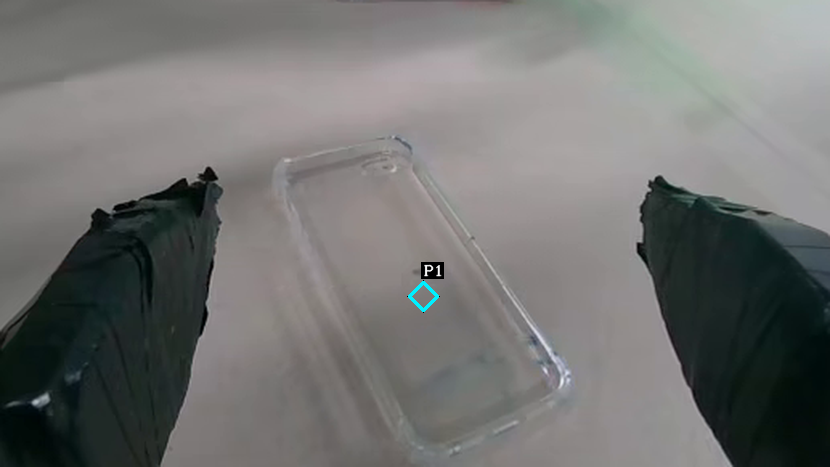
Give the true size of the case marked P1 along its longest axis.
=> about 119 millimetres
